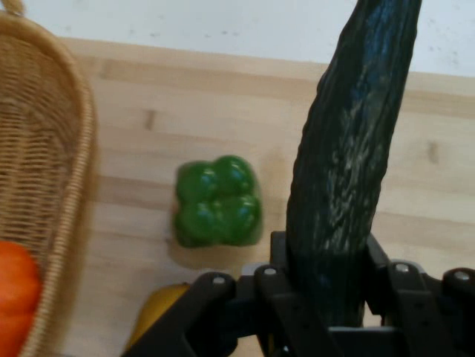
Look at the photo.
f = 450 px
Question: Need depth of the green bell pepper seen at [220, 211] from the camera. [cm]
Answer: about 29.1 cm

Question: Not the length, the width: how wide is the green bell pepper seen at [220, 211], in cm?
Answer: about 5.3 cm

